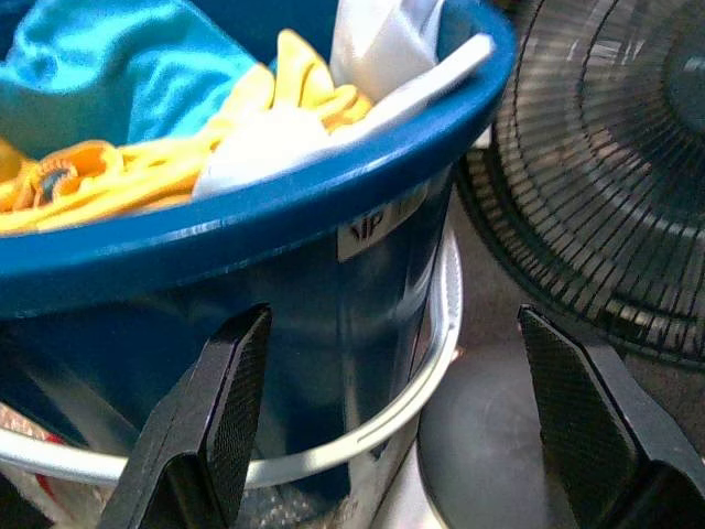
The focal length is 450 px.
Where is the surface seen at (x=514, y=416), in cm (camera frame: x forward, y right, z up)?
(56.2, 20.5, -19.9)

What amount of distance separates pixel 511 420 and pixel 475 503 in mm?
113

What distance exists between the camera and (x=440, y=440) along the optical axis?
1.806 feet

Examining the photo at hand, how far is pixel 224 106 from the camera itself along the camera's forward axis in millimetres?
275

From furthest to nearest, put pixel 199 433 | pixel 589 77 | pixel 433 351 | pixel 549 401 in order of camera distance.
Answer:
1. pixel 589 77
2. pixel 433 351
3. pixel 549 401
4. pixel 199 433

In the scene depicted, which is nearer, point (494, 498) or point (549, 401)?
point (549, 401)

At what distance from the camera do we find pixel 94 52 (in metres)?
0.262

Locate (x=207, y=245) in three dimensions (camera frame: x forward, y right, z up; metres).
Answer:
(0.101, -0.033, 0.003)

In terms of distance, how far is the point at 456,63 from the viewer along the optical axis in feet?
0.454

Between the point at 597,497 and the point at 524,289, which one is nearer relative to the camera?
the point at 597,497

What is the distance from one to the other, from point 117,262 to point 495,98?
0.393 feet

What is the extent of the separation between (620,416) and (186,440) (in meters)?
0.069

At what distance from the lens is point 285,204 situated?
0.105 meters

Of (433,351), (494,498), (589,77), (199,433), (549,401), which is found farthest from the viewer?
(494,498)

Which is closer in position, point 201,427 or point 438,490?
point 201,427

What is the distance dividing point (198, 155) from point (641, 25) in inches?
10.43

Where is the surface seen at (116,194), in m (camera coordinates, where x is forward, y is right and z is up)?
(0.194, -0.102, 0.028)

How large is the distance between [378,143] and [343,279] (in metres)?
0.052

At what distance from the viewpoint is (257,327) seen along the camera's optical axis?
100 millimetres

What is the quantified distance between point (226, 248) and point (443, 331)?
6.43 inches

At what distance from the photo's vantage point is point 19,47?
0.807 feet

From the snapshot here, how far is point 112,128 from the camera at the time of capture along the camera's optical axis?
0.281 meters

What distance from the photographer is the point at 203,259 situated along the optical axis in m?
0.103
